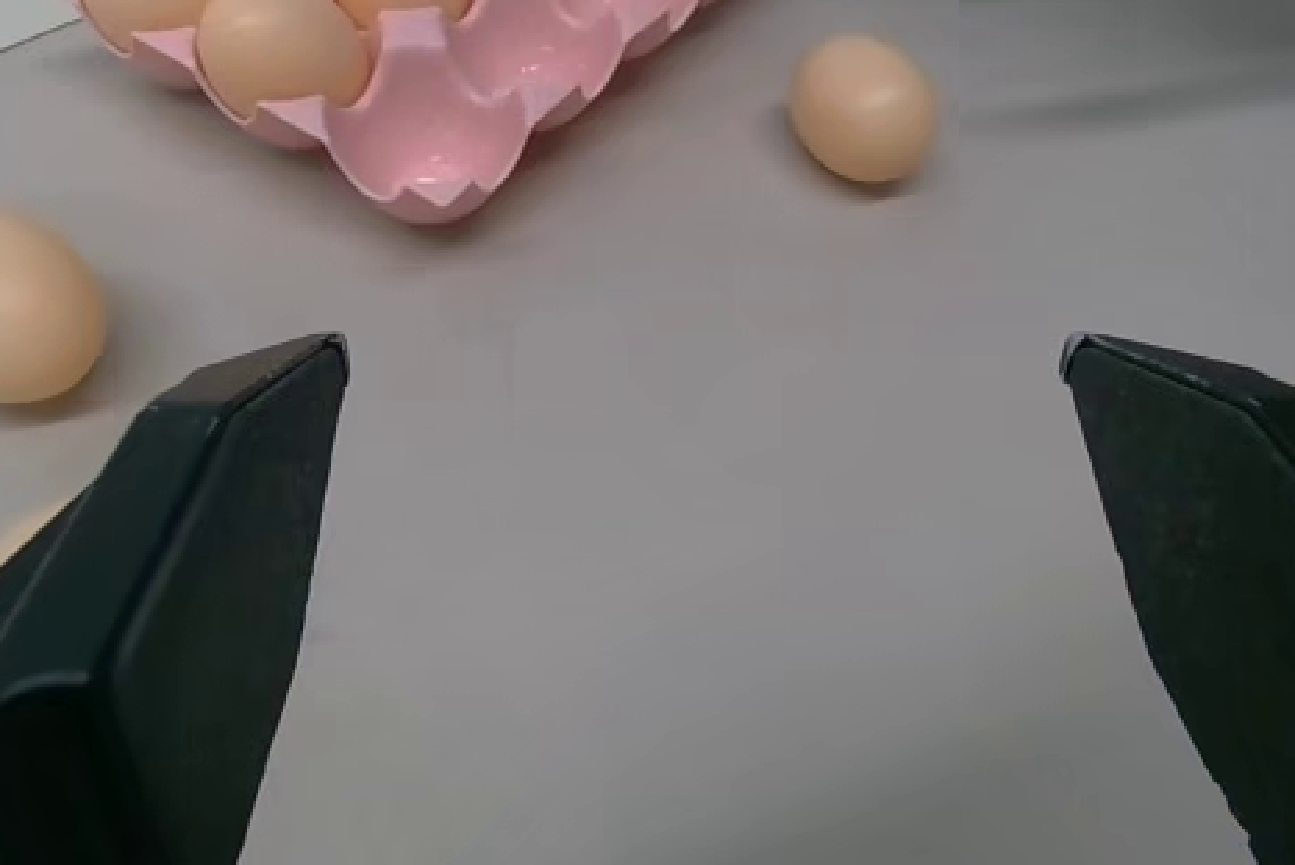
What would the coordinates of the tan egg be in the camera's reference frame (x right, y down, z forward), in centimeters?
(7.0, -5.9, 29.8)

